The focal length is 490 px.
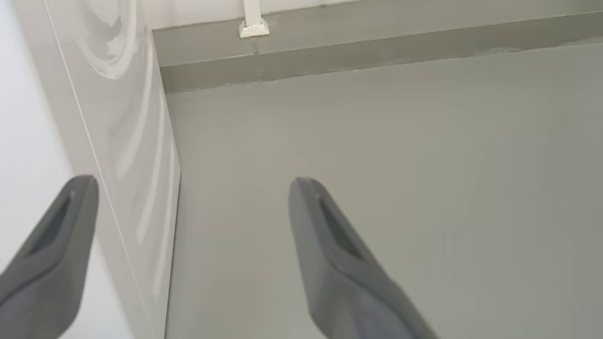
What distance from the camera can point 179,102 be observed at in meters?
1.08

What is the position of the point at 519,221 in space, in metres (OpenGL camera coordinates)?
(0.282, -0.069, -0.737)

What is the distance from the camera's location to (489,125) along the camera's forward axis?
3.056 feet

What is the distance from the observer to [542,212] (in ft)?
2.46

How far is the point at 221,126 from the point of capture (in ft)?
3.25

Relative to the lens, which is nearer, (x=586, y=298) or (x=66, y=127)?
(x=66, y=127)

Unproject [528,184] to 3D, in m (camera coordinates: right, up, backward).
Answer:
(0.318, -0.020, -0.800)

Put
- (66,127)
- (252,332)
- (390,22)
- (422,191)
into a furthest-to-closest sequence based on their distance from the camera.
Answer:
1. (390,22)
2. (422,191)
3. (252,332)
4. (66,127)

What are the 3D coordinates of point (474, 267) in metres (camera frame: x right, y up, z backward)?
(0.207, -0.121, -0.674)

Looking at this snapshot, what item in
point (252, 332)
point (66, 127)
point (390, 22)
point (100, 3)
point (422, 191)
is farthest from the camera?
point (390, 22)

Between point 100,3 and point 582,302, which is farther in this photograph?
point 582,302

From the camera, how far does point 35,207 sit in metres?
0.34

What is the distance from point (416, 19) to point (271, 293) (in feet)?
2.59

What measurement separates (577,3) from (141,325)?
112.8cm

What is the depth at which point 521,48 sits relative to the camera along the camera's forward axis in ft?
3.77

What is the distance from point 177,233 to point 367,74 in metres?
0.58

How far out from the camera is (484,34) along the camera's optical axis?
112.7 centimetres

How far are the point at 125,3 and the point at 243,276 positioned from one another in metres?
0.39

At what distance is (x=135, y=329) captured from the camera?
0.46 m

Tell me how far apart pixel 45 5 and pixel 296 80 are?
0.84 m

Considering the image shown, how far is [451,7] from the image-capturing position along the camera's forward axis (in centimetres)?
122.2

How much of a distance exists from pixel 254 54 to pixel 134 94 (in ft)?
1.90

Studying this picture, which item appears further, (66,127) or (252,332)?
(252,332)
